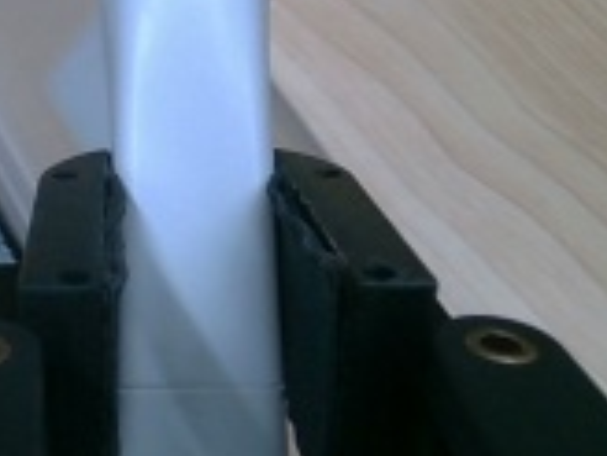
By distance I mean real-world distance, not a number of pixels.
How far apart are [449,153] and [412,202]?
18 millimetres

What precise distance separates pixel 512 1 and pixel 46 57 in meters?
0.138

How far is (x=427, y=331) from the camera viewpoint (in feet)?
0.256

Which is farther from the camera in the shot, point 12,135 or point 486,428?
point 12,135

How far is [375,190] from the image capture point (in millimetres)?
221

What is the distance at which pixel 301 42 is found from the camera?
0.757 ft

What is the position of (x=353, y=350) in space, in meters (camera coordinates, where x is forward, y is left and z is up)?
(0.077, -0.004, -0.011)

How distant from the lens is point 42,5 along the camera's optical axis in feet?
0.709

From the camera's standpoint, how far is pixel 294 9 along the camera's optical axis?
0.767 ft

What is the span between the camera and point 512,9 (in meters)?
0.250

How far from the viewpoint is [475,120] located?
0.769 ft

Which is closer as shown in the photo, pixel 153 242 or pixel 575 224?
pixel 153 242

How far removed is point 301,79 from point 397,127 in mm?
29

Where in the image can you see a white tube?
(190, 113)

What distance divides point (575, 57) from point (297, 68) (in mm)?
81

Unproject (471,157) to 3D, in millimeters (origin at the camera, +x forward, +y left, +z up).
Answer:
(230, -43, 19)

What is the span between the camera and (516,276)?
22.1cm

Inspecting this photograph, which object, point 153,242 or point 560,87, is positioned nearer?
point 153,242
